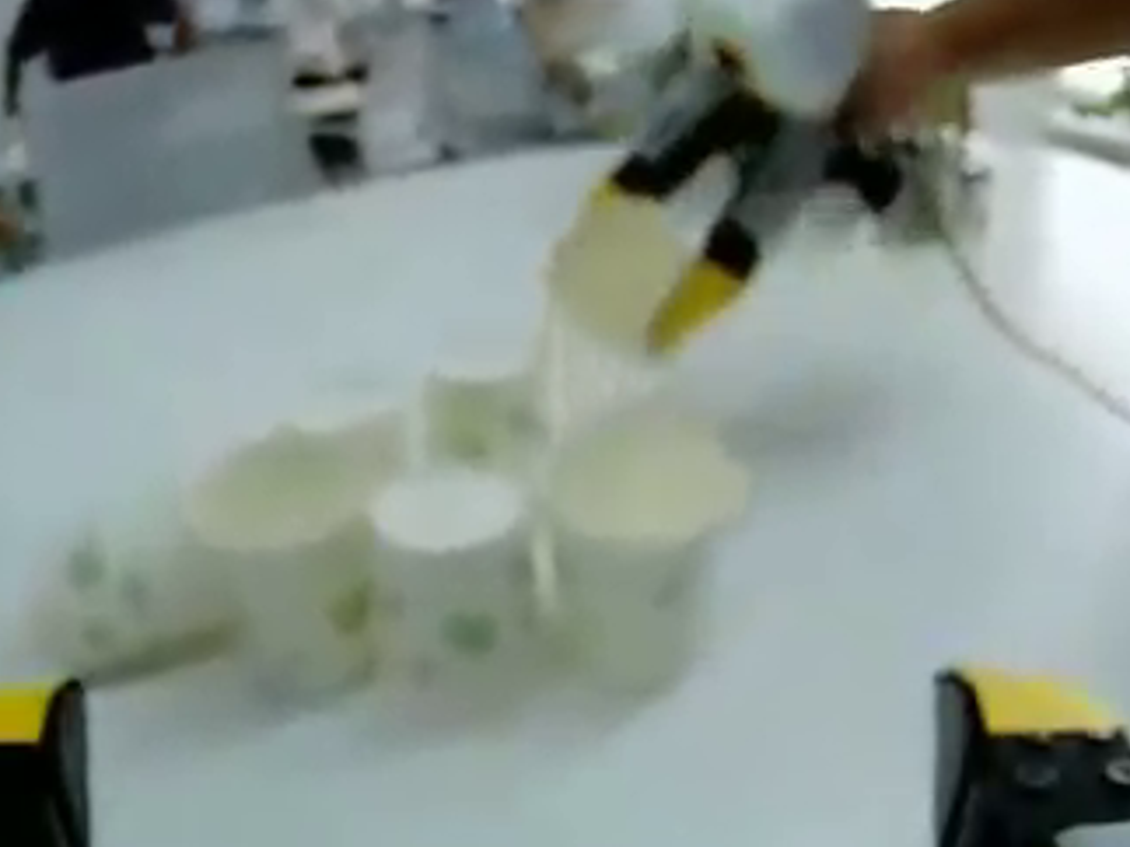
> will need to grip the white paper cup at pixel (453, 530), how wide is it
(in millimetres)
approximately 52 millimetres
> From this vantage point, how far off is the white paper cup at pixel (453, 530)? (in millimetres)
approximately 239 millimetres
